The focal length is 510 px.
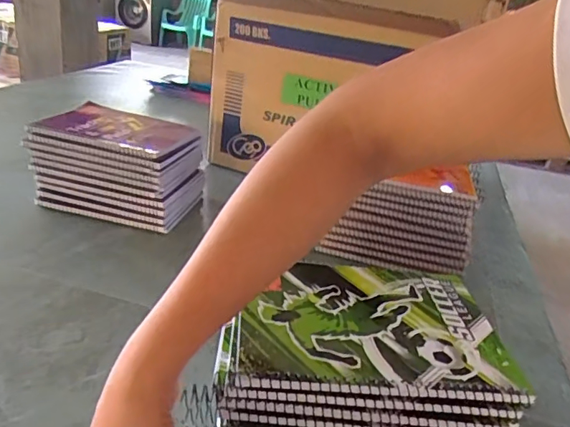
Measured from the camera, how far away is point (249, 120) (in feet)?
3.014

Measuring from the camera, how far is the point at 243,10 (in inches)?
32.18

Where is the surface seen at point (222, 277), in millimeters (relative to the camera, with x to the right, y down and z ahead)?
(-37, 38, 299)

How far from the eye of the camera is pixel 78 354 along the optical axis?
474mm

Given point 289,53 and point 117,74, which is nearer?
point 289,53

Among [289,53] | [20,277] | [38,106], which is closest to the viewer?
[20,277]

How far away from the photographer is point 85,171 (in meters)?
0.704

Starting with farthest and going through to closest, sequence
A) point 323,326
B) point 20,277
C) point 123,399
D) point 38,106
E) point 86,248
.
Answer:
1. point 38,106
2. point 86,248
3. point 20,277
4. point 323,326
5. point 123,399

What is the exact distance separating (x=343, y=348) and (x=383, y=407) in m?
0.046

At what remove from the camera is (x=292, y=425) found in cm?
33.6

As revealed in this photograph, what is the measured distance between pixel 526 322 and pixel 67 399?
506mm

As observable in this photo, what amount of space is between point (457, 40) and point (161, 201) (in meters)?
0.498

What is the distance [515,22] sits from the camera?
0.271m

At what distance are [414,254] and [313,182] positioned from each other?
16.76 inches

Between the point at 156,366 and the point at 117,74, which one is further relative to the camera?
the point at 117,74

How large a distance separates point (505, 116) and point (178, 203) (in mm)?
550

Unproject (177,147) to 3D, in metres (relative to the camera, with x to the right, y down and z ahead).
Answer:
(-0.154, -0.095, 0.725)

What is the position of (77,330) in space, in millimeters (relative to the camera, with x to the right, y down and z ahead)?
(-206, 116, 502)

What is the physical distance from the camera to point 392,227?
689 millimetres

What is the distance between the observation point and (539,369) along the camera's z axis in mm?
540

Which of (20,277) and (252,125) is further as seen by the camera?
(252,125)

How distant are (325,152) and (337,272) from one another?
161 millimetres

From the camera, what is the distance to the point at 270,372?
12.53 inches
